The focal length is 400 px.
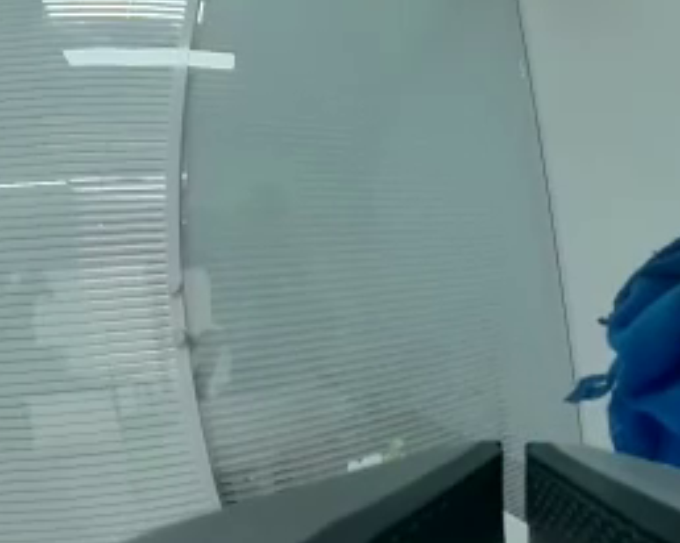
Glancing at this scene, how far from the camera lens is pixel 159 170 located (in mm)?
930

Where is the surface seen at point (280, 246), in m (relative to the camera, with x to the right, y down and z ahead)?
(-0.137, -0.057, 0.969)

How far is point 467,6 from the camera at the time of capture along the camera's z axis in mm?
1164

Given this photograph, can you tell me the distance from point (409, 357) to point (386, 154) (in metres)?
0.53

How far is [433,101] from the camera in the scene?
1097 millimetres

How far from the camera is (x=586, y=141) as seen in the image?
1.07 meters

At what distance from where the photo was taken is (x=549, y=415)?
1.07m

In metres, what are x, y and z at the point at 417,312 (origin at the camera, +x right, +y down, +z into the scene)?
(0.193, 0.106, 1.019)

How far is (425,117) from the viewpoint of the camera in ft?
3.56

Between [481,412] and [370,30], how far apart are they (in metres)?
1.14

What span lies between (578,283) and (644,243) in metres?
0.27

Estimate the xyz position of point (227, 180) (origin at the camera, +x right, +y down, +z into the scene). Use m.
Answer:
(-0.263, -0.203, 0.960)

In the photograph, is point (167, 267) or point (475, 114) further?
point (475, 114)

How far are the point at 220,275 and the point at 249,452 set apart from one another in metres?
0.39

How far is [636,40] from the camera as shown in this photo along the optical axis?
2.854 feet

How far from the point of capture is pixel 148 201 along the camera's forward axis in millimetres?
920

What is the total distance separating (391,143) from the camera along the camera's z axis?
1.05 m

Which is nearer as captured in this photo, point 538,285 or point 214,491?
point 214,491

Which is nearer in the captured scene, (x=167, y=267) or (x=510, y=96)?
(x=167, y=267)

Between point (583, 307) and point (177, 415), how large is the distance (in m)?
1.14

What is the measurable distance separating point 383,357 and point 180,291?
48.2 cm
